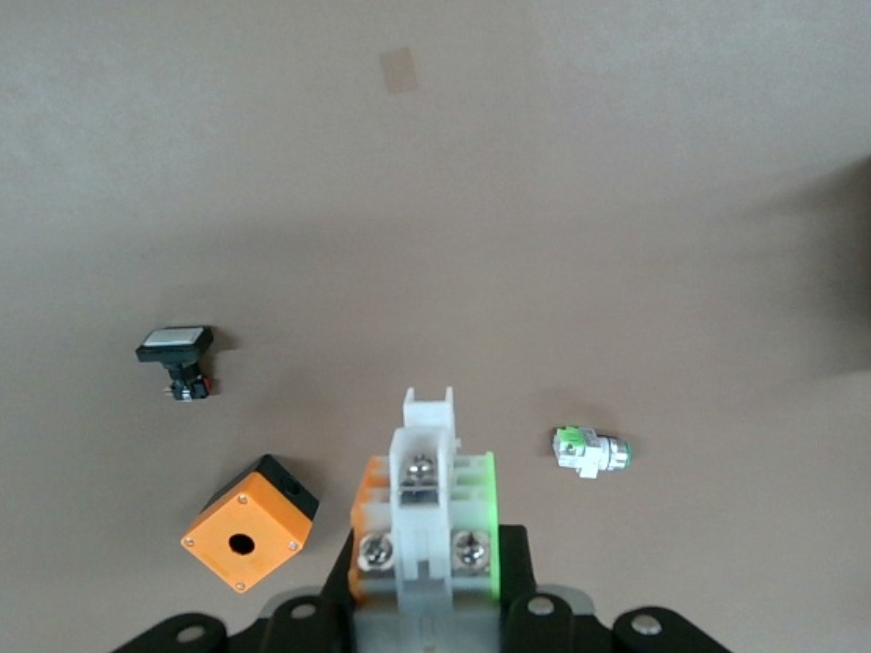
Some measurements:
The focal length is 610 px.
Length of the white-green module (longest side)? Approx. 2.7 inches
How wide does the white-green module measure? Approx. 1.7 inches
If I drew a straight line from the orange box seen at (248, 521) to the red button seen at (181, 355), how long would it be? Approx. 5.8 inches
